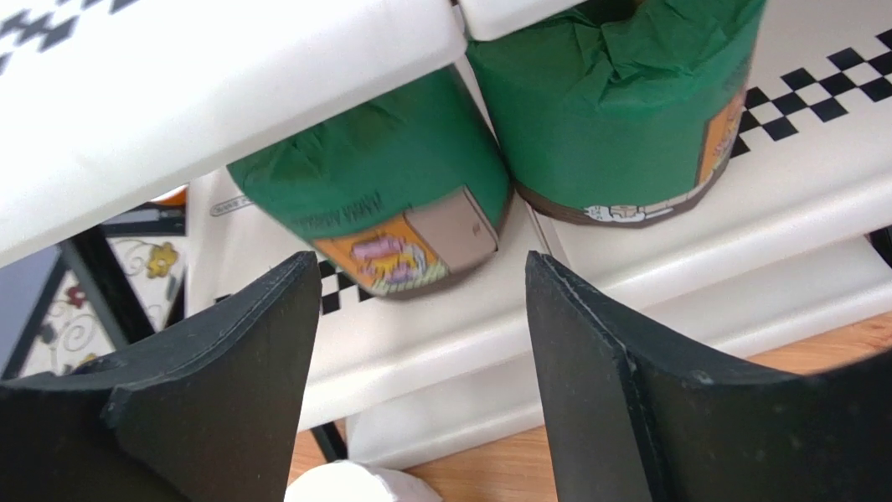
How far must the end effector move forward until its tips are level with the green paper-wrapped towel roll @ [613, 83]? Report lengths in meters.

~0.073 meters

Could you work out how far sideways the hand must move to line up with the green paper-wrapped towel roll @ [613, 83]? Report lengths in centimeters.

Right by 6.9 centimeters

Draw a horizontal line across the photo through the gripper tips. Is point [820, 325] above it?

No

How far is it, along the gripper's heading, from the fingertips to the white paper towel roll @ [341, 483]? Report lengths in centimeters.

~0.5 centimeters

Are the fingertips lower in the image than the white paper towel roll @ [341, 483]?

No

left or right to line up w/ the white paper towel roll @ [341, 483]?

Left

